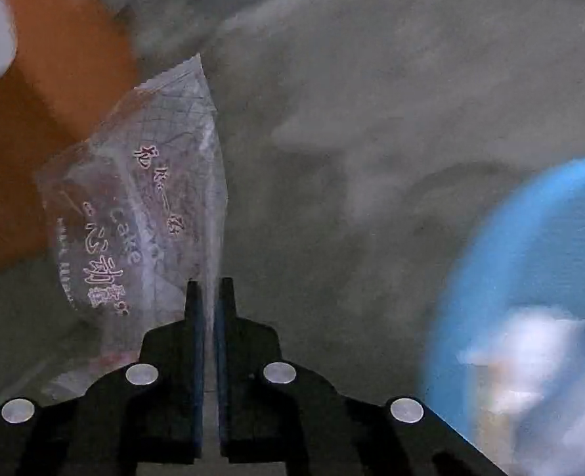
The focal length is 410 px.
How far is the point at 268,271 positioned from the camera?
0.453 m

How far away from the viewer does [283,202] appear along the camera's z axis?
1.601 ft

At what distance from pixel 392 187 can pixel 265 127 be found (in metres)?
0.197

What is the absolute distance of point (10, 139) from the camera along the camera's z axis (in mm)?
311

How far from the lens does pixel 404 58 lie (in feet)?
1.815

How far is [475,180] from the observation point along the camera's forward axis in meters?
0.446

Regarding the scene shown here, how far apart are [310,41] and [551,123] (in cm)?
40.4

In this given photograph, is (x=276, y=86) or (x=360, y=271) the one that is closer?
(x=360, y=271)

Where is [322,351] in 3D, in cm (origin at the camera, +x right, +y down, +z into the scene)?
(3.4, 11.7, 40.6)

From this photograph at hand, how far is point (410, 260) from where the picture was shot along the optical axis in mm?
426

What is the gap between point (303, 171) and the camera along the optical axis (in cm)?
50.1

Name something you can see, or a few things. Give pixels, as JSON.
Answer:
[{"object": "wrapper", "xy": [152, 217]}]

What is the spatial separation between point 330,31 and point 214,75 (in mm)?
212

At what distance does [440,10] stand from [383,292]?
1.647ft

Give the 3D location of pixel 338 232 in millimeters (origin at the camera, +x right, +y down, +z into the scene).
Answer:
(52, -6, 458)

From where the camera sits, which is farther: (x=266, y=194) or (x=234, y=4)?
(x=234, y=4)

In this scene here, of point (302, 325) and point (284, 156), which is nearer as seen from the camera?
point (302, 325)

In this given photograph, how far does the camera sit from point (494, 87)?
1.629ft
